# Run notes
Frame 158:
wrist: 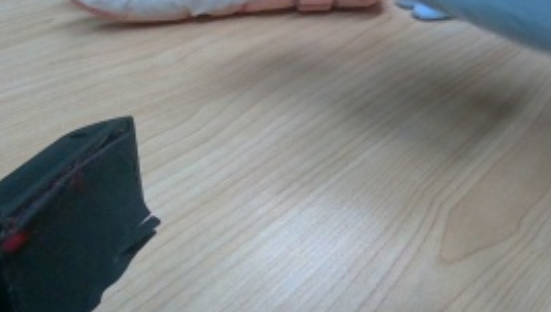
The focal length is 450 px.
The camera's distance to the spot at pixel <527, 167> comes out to 0.181 metres.
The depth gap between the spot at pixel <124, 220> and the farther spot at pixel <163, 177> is 0.105 metres.
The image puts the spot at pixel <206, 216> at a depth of 0.169 metres.
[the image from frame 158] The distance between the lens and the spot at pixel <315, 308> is 0.139 metres.
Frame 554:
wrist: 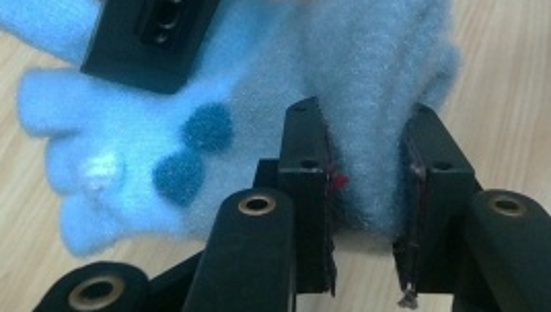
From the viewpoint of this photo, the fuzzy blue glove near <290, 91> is 0.101 metres away.
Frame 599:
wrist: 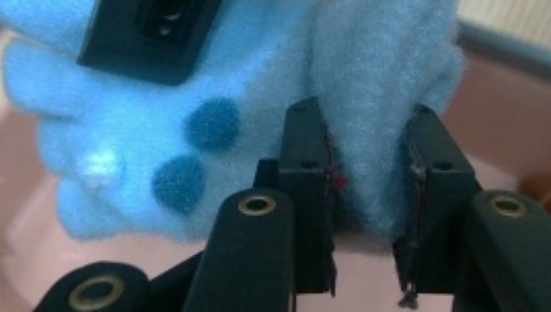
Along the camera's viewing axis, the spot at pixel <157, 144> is 0.117 metres out.
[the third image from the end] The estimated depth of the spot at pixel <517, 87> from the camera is 0.226 metres.
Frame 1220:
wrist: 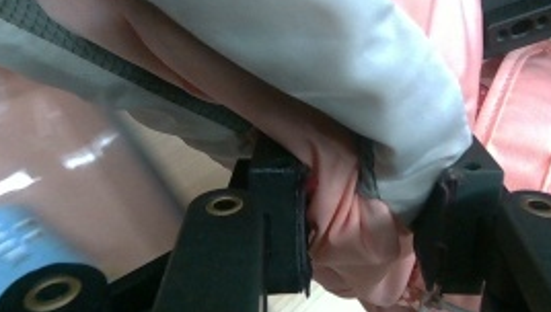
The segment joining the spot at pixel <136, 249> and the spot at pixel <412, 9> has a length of 0.217 metres.
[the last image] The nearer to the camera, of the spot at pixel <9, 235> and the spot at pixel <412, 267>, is the spot at pixel <412, 267>.
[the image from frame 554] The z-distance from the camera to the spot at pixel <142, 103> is 0.127 metres.
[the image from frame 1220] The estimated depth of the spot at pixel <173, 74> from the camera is 0.082 metres.
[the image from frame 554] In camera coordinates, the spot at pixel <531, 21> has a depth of 0.243 metres.
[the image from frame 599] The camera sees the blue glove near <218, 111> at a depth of 0.110 metres.
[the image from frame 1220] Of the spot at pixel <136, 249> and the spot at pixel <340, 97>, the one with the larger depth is the spot at pixel <136, 249>.
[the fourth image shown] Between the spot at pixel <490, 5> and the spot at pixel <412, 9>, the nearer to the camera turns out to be the spot at pixel <412, 9>.
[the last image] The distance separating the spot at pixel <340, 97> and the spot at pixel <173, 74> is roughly 0.033 metres.
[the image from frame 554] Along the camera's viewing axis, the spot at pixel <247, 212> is 0.069 metres out.
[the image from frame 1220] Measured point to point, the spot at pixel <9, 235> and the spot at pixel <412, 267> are 0.199 metres apart.
